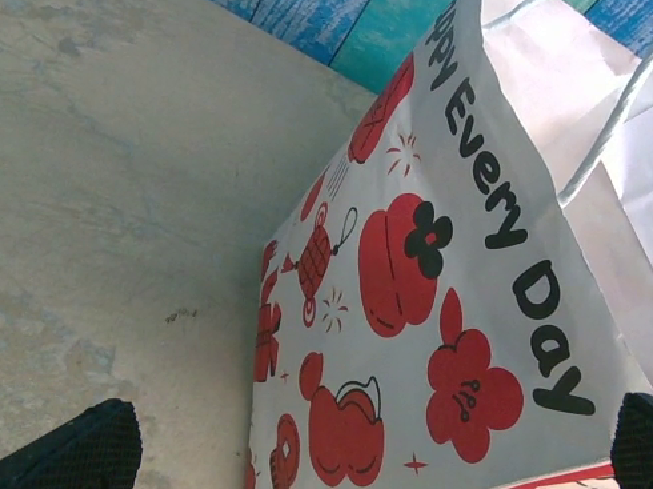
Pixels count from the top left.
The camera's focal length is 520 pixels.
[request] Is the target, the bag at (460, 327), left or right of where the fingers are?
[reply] right
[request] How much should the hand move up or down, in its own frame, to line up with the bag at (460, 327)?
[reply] down 28 millimetres
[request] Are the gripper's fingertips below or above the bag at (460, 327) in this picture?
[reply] below
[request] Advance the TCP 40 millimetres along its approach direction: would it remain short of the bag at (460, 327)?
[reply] yes
